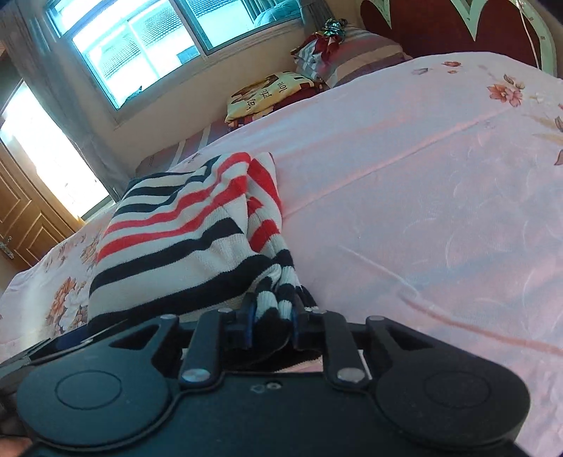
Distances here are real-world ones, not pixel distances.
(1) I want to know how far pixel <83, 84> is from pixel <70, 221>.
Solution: Just about 142.0 cm.
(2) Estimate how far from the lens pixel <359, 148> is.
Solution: 27.0 cm or so.
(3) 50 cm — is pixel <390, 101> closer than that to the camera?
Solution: yes
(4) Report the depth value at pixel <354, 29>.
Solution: Roughly 102.2 cm.
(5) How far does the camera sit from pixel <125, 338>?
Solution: About 7.3 cm.
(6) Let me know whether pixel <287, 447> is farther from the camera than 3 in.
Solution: no
